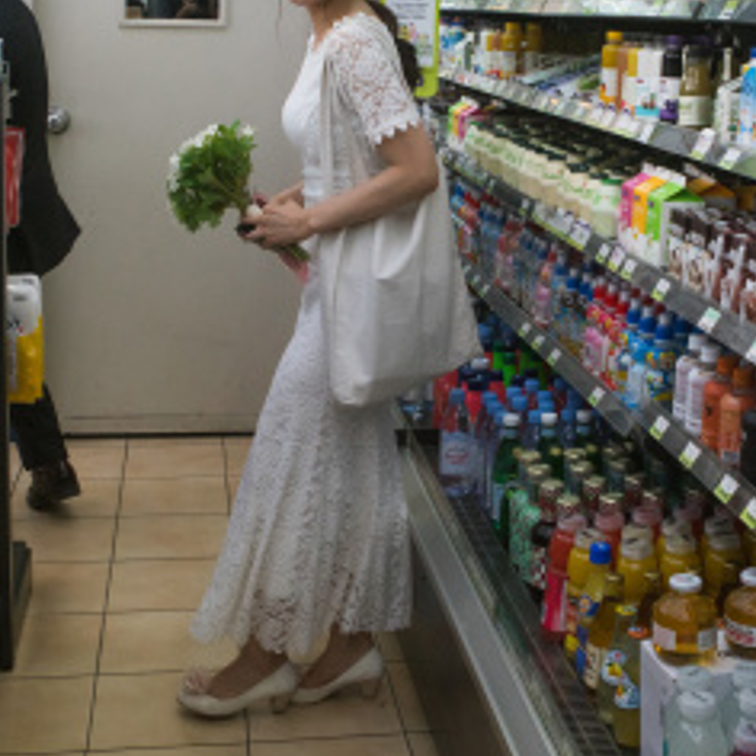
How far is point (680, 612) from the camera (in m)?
2.713
